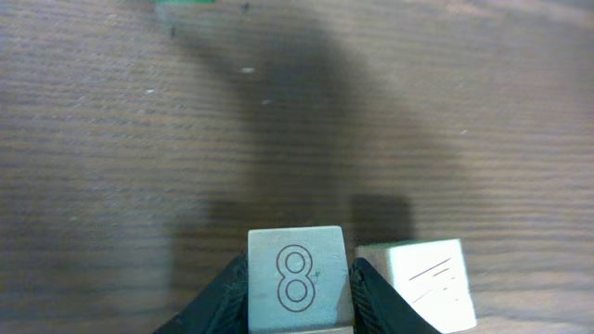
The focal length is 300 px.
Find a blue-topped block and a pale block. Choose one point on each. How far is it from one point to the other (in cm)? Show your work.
Blue-topped block: at (298, 267), depth ≈ 9.0 cm
Pale block: at (421, 267), depth ≈ 10.8 cm
Gap across the image ≈ 4.5 cm
Depth gap = 10.8 - 9.0 = 1.8 cm
Distance = sqrt(gap across the image^2 + depth gap^2) = sqrt(4.5^2 + 1.8^2) = 4.8 cm
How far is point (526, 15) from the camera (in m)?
0.197
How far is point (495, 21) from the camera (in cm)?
18.9
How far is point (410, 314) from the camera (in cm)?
6.0
